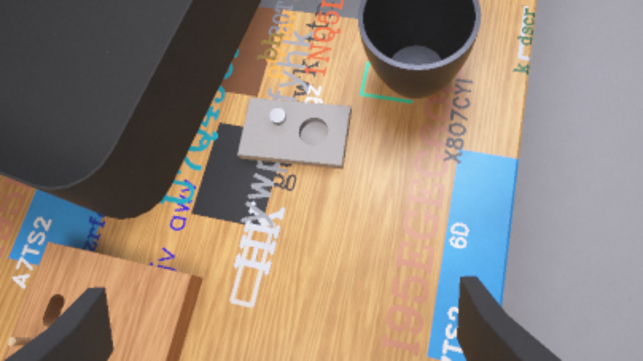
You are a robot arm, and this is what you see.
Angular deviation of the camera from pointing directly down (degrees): 18 degrees
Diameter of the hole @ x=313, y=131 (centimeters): 2.4 cm
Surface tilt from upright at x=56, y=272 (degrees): 90 degrees
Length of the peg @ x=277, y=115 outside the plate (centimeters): 0.6 cm
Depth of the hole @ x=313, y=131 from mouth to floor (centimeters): 0.8 cm
